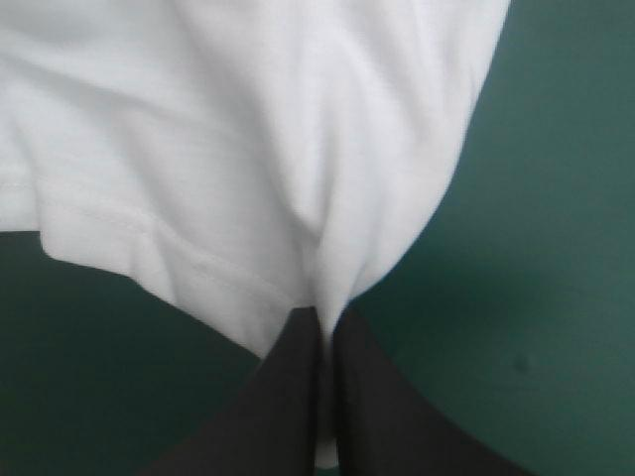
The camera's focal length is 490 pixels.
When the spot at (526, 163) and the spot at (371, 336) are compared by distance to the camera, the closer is the spot at (371, 336).
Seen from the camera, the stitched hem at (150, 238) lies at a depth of 5.9 in.
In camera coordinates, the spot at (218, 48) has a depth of 5.3 in.
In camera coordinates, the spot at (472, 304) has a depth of 5.8 in.
